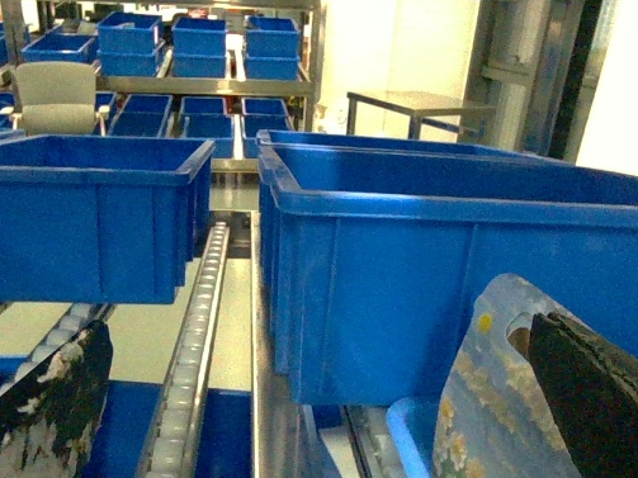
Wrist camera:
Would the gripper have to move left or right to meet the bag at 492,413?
Right, I think.
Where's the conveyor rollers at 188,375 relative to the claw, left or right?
It's left for the conveyor rollers at 188,375.
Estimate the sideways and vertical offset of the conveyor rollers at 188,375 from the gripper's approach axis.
Move the gripper 9.8 centimetres left and 31.1 centimetres down.
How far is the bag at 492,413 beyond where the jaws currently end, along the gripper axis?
I'd say 11.2 centimetres.
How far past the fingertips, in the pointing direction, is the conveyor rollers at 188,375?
Something like 27.1 centimetres.
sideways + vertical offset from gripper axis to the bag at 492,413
The alignment correction needed for the bag at 492,413 in gripper coordinates is 10.9 centimetres right and 16.7 centimetres down.
